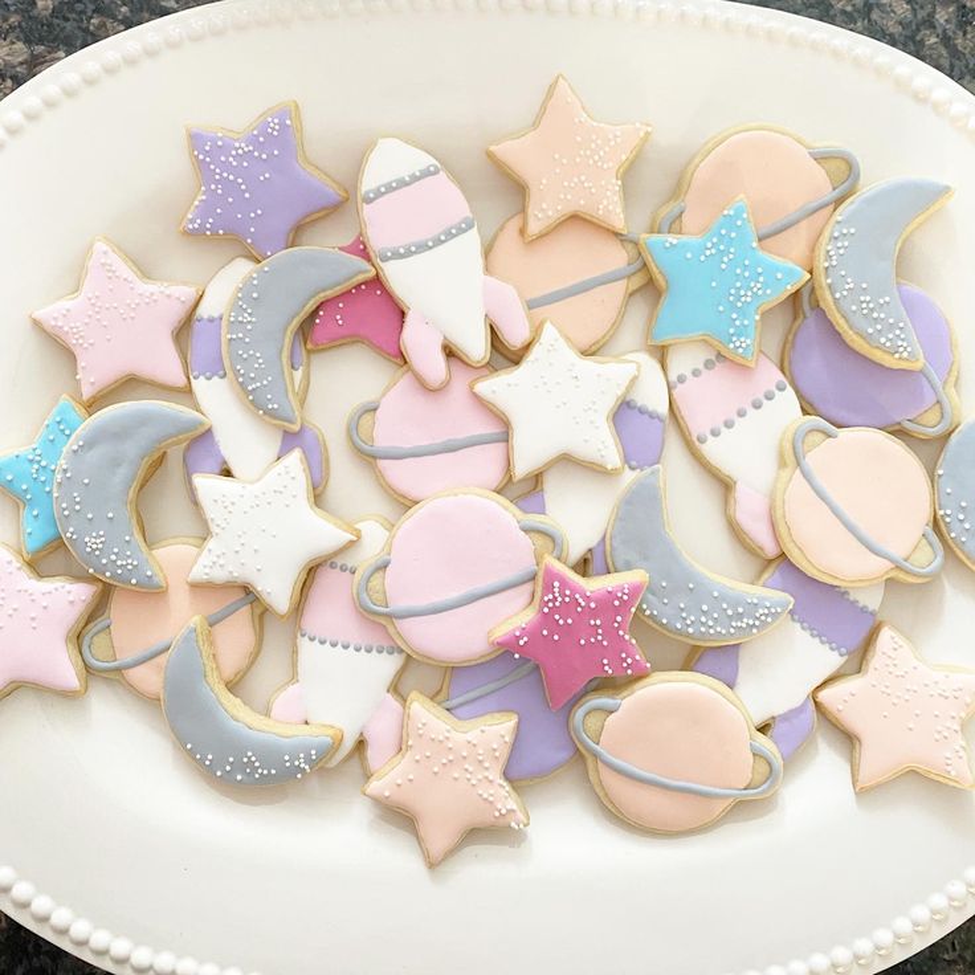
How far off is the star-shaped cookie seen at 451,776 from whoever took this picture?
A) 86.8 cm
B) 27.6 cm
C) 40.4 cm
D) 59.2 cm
D
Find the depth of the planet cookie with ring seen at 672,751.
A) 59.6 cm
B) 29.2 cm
A
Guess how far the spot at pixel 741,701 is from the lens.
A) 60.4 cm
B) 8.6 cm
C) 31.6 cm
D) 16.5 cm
A
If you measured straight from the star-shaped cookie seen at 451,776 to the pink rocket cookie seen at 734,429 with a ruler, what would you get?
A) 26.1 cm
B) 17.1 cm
B
